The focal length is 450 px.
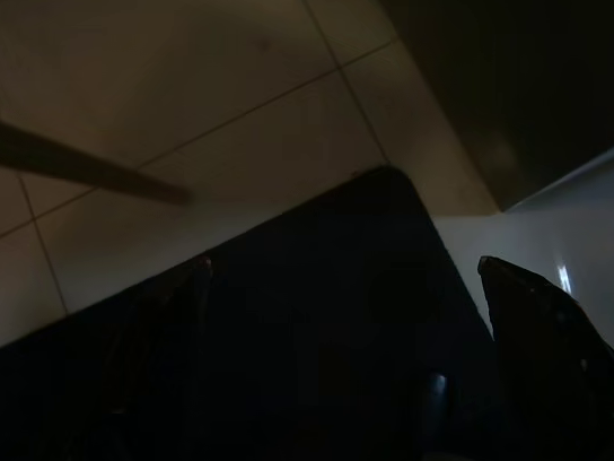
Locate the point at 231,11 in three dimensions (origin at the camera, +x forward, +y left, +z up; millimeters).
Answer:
(833, 138, 402)

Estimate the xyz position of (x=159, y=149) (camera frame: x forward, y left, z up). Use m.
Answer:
(0.808, 0.262, 0.143)

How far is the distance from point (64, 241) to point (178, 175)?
230 millimetres

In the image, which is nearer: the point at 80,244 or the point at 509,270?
the point at 509,270

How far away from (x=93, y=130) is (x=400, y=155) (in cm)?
55.1

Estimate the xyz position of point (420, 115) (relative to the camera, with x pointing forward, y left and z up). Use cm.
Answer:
(74.0, -18.7, 18.9)

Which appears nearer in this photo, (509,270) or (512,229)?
(509,270)

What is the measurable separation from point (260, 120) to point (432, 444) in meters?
0.58

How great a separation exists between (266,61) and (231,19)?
0.11 metres

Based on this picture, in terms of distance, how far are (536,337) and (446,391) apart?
2.047 ft

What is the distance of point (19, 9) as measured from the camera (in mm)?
880

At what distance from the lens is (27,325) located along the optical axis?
0.77m

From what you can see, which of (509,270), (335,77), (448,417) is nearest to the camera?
(509,270)

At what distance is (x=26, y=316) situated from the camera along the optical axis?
2.539 feet

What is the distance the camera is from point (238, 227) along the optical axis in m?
0.75

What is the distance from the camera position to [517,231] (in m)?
0.68

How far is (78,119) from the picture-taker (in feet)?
2.73

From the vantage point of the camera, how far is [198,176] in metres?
0.79

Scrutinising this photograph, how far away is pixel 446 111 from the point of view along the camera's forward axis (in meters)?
0.72

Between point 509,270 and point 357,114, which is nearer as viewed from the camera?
point 509,270

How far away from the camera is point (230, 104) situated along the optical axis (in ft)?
2.63

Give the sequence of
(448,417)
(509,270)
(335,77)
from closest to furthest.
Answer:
(509,270) < (448,417) < (335,77)

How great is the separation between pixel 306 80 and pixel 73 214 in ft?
1.54
